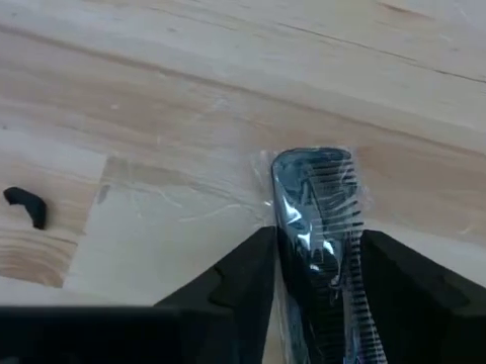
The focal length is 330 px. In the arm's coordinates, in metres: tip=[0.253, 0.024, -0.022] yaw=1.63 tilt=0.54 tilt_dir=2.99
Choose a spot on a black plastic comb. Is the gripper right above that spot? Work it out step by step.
Black plastic comb: at (316, 228)
Where the gripper would land: (318, 239)
Gap right in the picture: about -0.004 m
Gap up in the picture: about 0.003 m
Picture right, in the arm's axes = (cos(yaw), sin(yaw)) = (cos(1.63), sin(1.63)) = (-0.059, 0.998)
Picture up, in the arm's axes = (-sin(yaw), cos(yaw)) = (-0.998, -0.059)
Move = gap right * picture right + gap up * picture up = -0.004 * (-0.059, 0.998) + 0.003 * (-0.998, -0.059) = (-0.003, -0.004) m
Target = tip + move = (0.253, 0.024) + (-0.003, -0.004) = (0.250, 0.020) m
Distance to move = sqrt((-0.003)^2 + (-0.004)^2) = 0.005 m
Lined up (within 0.02 m)? 0.005 < 0.02, so yes
